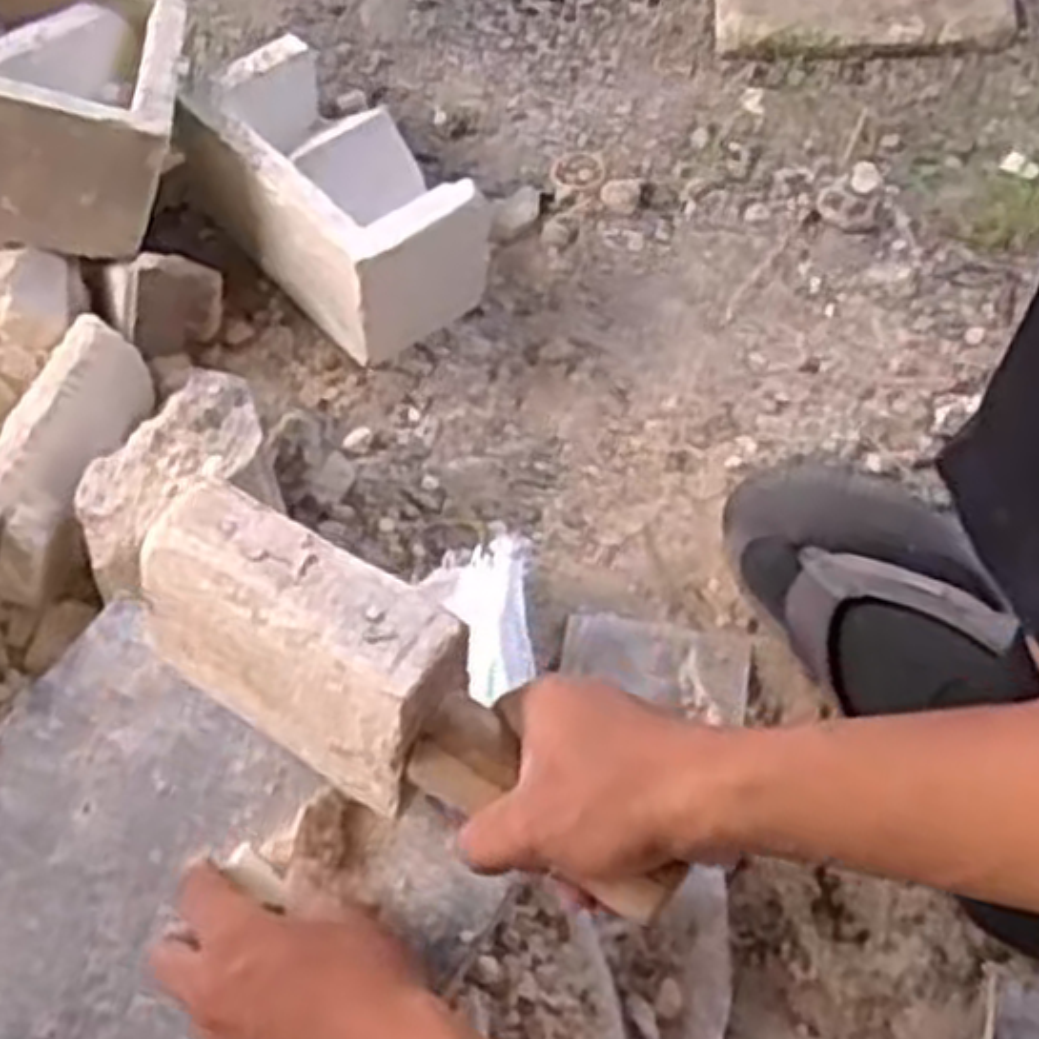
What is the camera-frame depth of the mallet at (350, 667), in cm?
57.9
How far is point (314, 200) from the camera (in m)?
0.866
